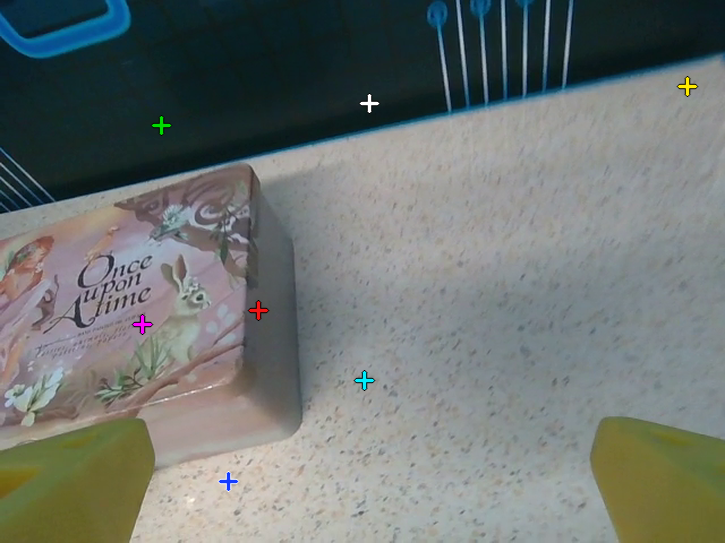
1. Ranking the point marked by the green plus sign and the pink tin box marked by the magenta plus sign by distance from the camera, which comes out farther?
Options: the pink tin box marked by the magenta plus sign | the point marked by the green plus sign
the point marked by the green plus sign
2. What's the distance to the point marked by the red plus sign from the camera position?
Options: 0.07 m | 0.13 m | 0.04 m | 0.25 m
0.25 m
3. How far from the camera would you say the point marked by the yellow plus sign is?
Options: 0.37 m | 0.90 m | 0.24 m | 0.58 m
0.37 m
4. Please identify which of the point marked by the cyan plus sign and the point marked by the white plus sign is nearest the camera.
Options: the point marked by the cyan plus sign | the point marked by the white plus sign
the point marked by the cyan plus sign
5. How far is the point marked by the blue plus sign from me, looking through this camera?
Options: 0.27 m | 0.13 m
0.27 m
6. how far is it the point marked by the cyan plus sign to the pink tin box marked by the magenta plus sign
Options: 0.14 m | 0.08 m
0.14 m
